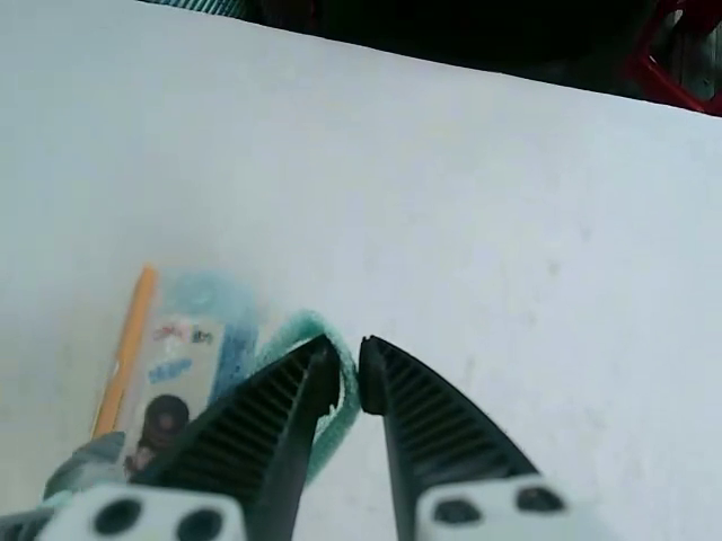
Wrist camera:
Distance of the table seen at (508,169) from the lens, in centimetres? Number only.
37.7
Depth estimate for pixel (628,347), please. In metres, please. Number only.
0.326
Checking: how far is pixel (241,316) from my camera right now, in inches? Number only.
13.7
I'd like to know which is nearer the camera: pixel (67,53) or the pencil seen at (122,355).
pencil seen at (122,355)
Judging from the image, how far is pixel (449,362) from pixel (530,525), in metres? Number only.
0.264
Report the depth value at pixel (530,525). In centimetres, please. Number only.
6.9
